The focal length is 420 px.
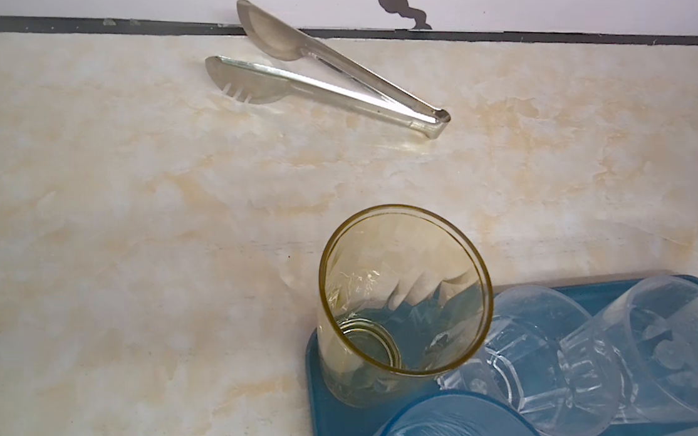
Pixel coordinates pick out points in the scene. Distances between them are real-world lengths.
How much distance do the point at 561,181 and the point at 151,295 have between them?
396 millimetres

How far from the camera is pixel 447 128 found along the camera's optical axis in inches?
17.91

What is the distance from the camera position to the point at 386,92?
43.6 cm

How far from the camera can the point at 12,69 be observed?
391 mm

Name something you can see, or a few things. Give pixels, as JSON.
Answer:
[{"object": "amber glass", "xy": [403, 293]}]

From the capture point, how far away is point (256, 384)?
29.3 centimetres

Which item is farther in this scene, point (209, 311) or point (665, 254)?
point (665, 254)

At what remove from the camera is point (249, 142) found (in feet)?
1.31

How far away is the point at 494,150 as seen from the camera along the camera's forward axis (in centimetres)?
45.0

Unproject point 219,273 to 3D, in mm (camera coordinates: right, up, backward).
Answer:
(-106, -42, -330)

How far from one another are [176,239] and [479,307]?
0.25m

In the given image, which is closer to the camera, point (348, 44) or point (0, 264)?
point (0, 264)

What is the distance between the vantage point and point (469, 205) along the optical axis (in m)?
0.41

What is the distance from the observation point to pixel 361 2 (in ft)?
1.71

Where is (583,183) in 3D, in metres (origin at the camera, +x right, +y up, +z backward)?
(0.231, 0.030, -0.449)

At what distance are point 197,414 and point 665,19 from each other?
29.02 inches

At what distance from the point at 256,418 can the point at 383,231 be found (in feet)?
0.52

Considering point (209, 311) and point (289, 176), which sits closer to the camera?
point (209, 311)
